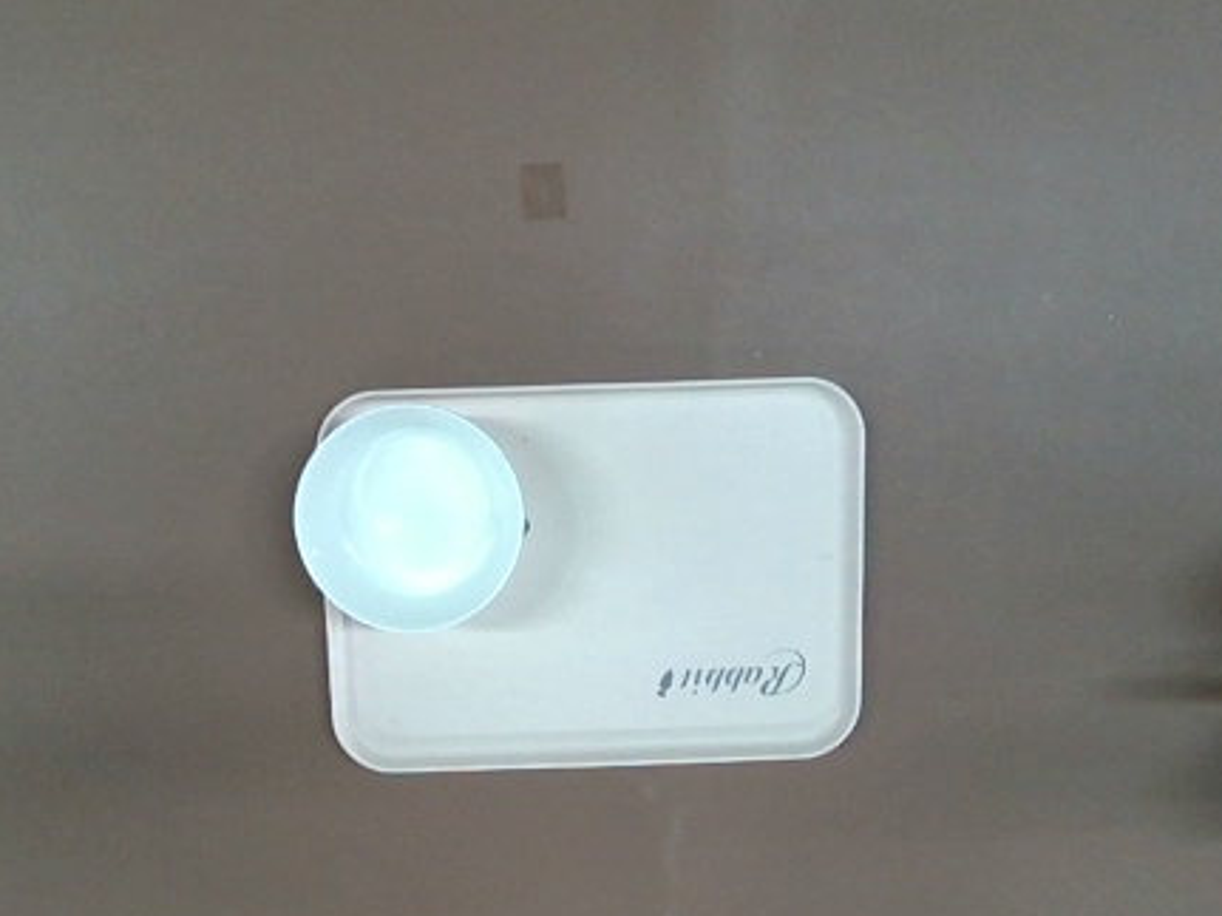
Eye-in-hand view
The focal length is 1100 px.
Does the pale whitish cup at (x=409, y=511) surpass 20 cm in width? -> No.
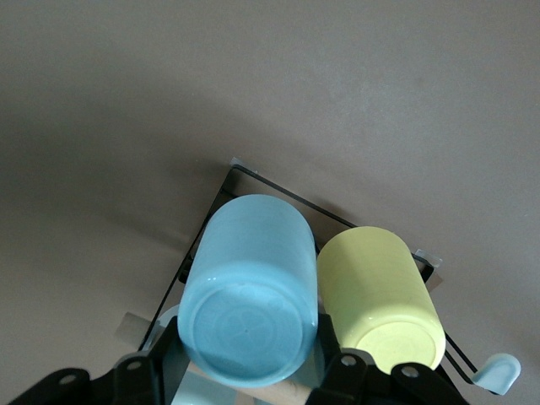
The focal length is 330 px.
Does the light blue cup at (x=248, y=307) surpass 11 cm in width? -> No.
